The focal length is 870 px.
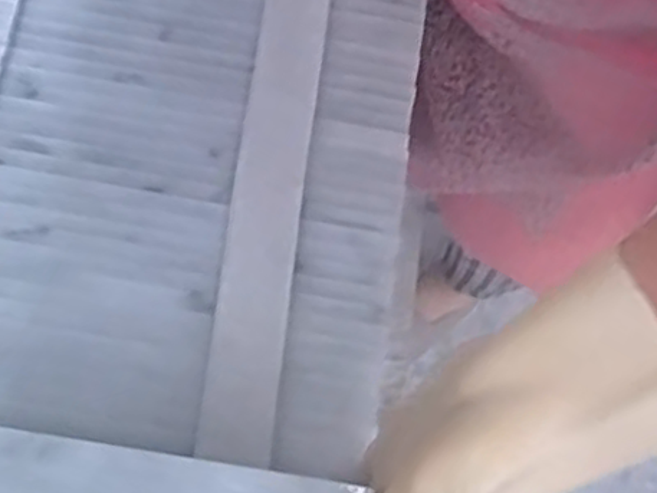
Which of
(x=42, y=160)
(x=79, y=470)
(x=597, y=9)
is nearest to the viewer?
(x=79, y=470)

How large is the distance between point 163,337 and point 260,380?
0.176 ft

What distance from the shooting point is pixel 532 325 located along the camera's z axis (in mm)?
306

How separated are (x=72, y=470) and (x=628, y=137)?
345mm

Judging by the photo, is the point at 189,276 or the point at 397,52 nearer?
the point at 189,276

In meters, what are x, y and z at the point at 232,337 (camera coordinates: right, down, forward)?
(-0.048, 0.046, 0.432)

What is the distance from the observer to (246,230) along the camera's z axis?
1.478ft

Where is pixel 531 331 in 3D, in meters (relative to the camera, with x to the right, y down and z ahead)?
(0.070, 0.030, 0.304)

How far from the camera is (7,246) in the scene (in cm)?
44.1

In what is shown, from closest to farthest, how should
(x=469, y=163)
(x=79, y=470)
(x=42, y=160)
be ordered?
(x=79, y=470)
(x=42, y=160)
(x=469, y=163)

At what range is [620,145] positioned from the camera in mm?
496

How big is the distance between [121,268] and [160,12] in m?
0.153

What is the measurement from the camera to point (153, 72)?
0.484 m

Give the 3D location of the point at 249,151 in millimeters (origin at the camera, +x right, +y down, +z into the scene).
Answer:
(-43, -50, 466)

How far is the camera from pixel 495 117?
1.980 feet

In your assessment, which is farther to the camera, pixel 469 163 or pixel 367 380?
pixel 469 163

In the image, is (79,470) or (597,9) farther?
(597,9)

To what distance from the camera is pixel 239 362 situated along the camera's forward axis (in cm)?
42.8

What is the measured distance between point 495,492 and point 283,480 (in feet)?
0.246

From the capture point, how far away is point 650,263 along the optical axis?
1.017 feet

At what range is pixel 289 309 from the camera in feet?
1.438

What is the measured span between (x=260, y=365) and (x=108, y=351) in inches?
2.99
